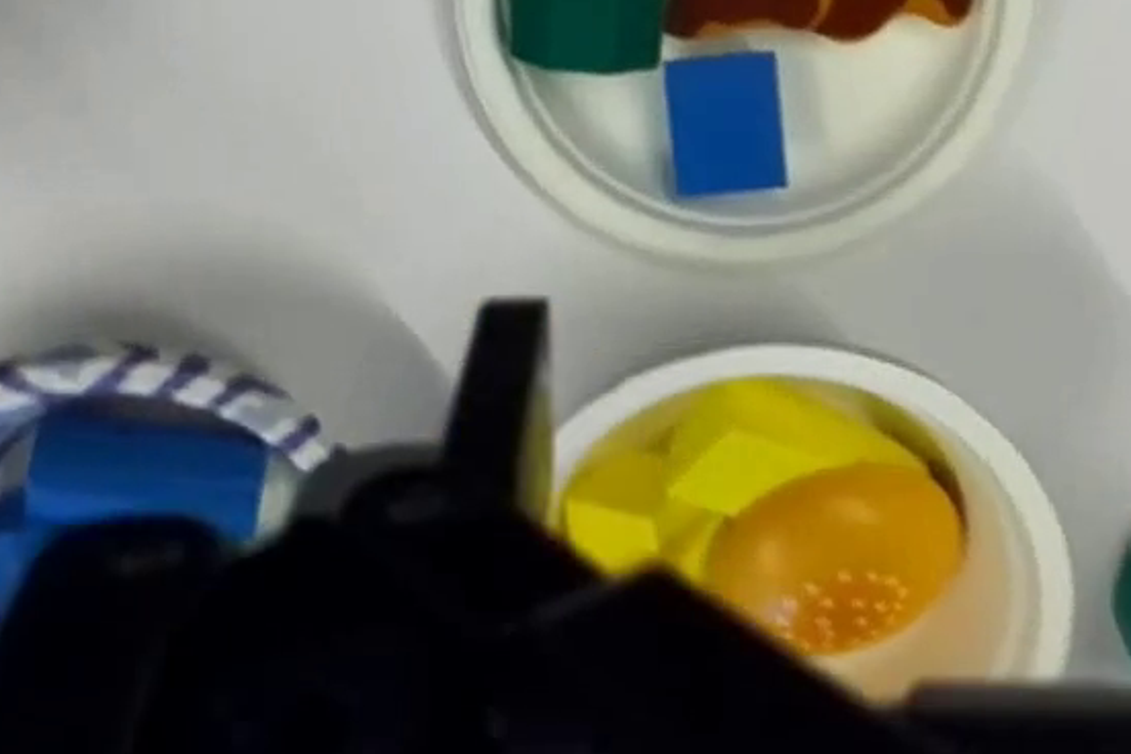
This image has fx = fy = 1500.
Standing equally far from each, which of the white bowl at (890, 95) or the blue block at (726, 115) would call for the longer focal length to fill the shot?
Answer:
The blue block
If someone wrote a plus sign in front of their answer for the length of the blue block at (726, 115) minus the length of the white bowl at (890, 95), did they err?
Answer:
Yes
